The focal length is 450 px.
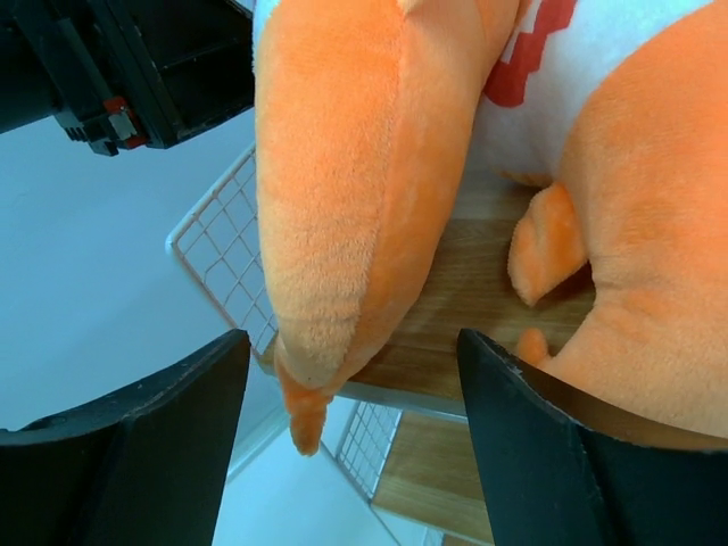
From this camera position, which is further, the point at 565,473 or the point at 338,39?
the point at 338,39

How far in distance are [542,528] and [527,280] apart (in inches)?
3.43

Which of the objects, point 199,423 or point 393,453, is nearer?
point 199,423

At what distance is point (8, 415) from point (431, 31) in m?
0.580

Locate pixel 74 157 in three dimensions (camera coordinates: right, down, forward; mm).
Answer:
(-280, -115, 426)

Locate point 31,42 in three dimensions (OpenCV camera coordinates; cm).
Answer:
(-11.6, -8.2, 15.4)

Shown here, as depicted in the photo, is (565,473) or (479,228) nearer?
(565,473)

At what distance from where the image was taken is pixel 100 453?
2.49 inches

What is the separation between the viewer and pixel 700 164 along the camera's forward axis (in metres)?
0.102

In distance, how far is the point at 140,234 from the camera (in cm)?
49.3

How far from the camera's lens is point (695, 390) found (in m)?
0.098

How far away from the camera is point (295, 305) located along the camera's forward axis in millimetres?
118

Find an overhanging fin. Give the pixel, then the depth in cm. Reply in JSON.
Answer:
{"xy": [330, 228], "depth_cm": 11.0}

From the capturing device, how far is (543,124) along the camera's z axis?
140 millimetres

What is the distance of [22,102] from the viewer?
0.168 meters

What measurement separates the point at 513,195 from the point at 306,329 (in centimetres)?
13.1

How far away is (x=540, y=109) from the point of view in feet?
0.455

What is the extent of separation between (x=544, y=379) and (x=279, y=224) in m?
0.073
